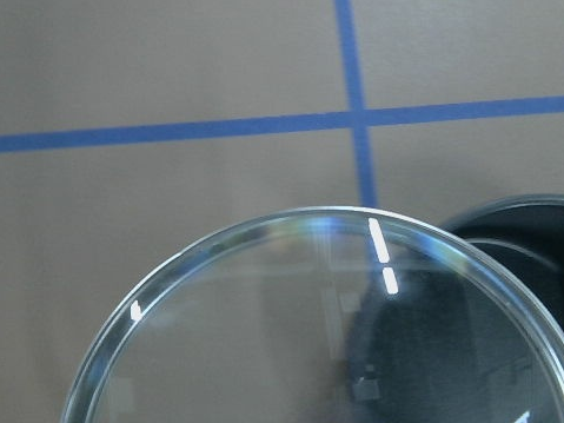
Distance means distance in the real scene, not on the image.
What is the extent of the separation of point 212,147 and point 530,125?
197 millimetres

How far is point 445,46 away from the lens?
343mm

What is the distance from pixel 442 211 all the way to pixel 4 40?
0.963 ft

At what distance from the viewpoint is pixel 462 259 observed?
0.685 ft

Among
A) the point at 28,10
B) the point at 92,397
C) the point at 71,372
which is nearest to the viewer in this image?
the point at 92,397

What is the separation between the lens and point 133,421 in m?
0.209

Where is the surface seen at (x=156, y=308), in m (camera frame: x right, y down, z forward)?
(-0.049, 0.037, 0.212)

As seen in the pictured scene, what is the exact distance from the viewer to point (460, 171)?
0.333 metres

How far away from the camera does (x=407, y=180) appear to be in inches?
13.13

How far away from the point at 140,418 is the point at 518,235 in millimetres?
224

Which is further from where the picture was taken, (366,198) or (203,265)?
(366,198)

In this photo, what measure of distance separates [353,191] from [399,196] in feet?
0.092

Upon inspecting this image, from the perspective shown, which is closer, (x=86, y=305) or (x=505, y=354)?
(x=505, y=354)

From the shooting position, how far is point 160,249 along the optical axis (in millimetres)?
333

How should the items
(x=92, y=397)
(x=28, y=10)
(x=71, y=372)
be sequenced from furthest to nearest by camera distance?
1. (x=28, y=10)
2. (x=71, y=372)
3. (x=92, y=397)

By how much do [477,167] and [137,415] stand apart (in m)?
0.239

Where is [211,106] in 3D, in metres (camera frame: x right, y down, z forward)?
(-0.044, -0.065, 0.343)

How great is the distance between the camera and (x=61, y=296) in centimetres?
33.2

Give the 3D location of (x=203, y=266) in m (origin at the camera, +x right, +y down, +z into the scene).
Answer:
(-0.031, 0.022, 0.216)

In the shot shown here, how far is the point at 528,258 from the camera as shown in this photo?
1.042 feet

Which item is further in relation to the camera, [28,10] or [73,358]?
[28,10]

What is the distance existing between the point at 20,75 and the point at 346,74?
204 millimetres

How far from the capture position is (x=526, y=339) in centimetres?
20.2
